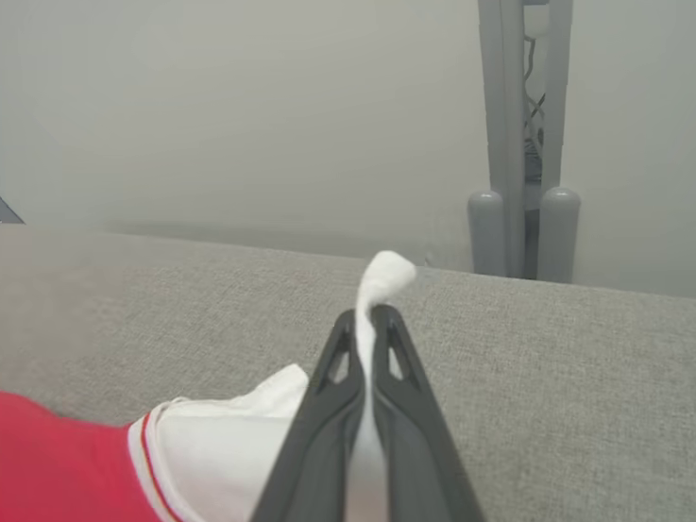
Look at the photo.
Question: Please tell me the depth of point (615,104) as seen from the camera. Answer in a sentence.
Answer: Point (615,104) sits 331 millimetres from the camera.

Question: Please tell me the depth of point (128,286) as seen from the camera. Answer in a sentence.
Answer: Point (128,286) sits 308 millimetres from the camera.

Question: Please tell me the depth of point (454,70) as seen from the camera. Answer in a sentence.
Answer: Point (454,70) sits 353 millimetres from the camera.

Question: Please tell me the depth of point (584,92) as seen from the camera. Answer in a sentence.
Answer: Point (584,92) sits 333 millimetres from the camera.

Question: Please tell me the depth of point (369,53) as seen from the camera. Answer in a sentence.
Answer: Point (369,53) sits 366 millimetres from the camera.

